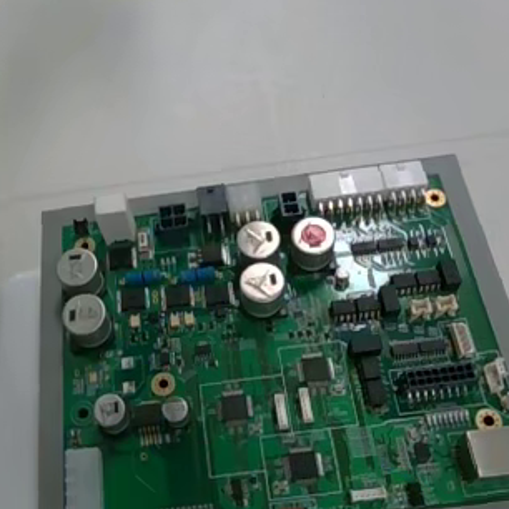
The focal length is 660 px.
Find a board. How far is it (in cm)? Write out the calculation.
Position in the image: (393, 371)
Endpoints: (64, 376), (495, 336)
Apparent size = sqrt((495 - 64)^2 + (376 - 336)^2) = 433 px
Actual size ≈ 16.9 cm
Depth = focal length * actual size / apparent size = 660 * 16.9 / 433 = 25.8 cm
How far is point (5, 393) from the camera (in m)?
0.300
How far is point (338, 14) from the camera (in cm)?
55.3
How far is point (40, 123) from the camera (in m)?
0.530
